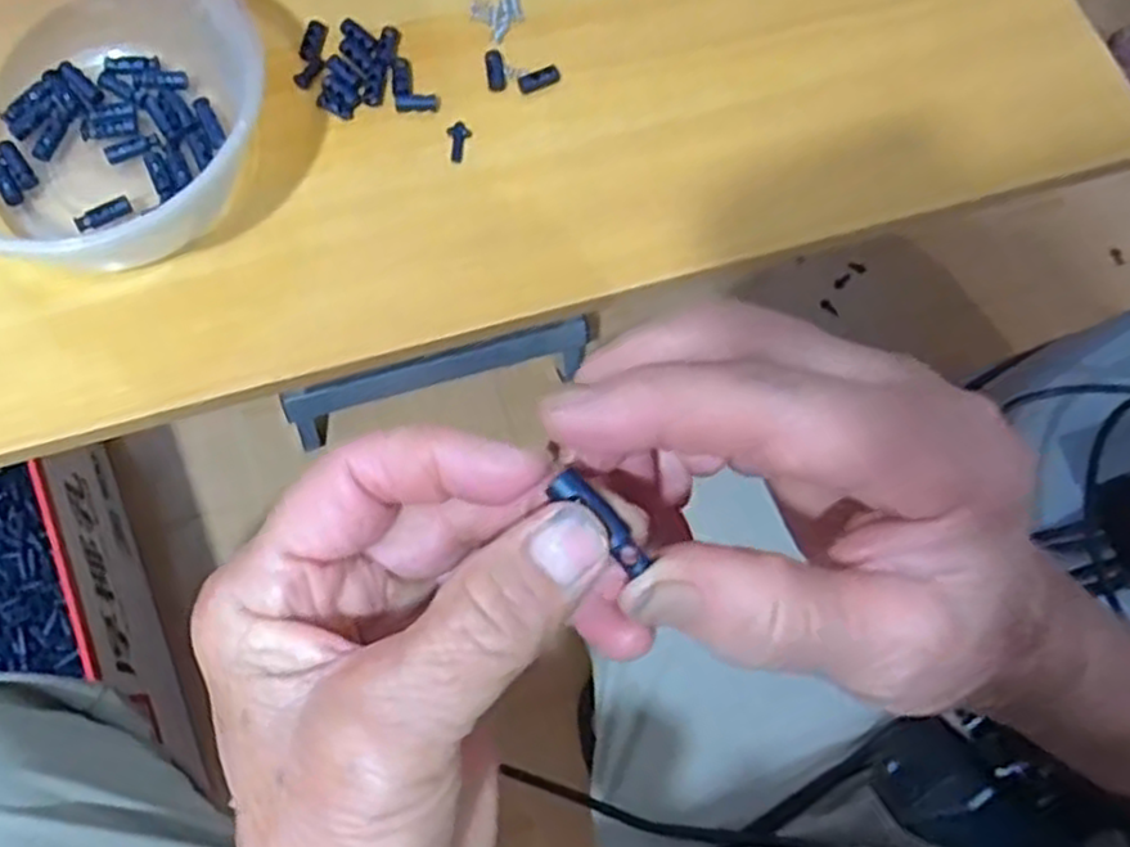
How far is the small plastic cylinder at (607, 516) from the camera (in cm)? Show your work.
Opposite edges: (554, 475), (648, 568)
Physical size ~ 2.7 cm
Size in the image = sqrt((648 - 554)**2 + (568 - 475)**2) = 132 px
Focal length ~ 880 px
Depth = focal length * physical size / size in the image = 880 * 2.7 / 132 = 18.0 cm
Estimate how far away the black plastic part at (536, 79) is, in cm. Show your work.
Opposite edges: (517, 87), (560, 72)
Physical size ~ 2.1 cm
Size in the image = sqrt((560 - 517)**2 + (87 - 72)**2) = 46 px
Depth = focal length * physical size / size in the image = 880 * 2.1 / 46 = 40.2 cm
